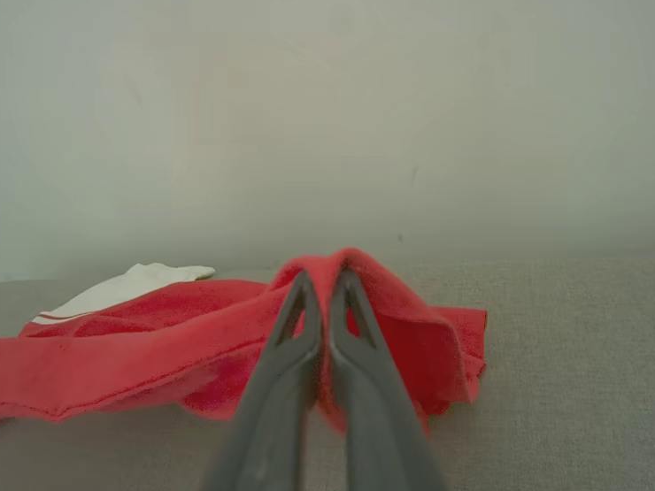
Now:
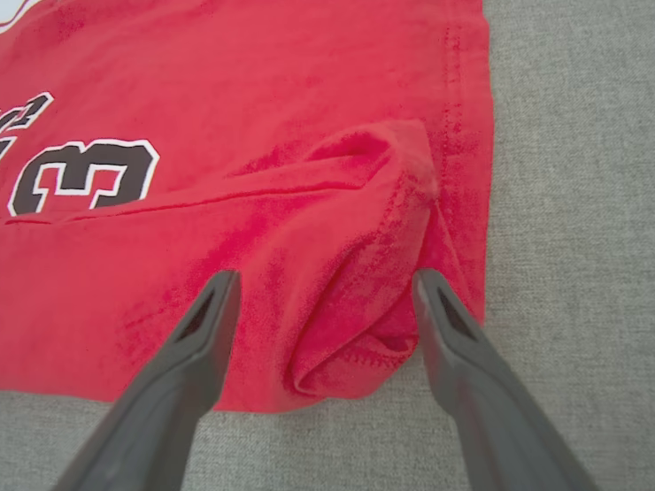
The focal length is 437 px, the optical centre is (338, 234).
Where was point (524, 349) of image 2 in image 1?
out of view
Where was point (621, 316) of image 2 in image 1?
out of view
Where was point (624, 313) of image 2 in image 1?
out of view
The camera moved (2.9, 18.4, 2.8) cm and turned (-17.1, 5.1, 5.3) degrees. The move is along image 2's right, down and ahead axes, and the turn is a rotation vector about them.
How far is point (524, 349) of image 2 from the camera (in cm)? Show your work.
Same point in image 1: out of view, so can't triangulate
Depth ≈ 13.2 cm
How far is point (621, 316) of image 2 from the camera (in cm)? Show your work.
Same point in image 1: out of view, so can't triangulate
Depth ≈ 12.9 cm
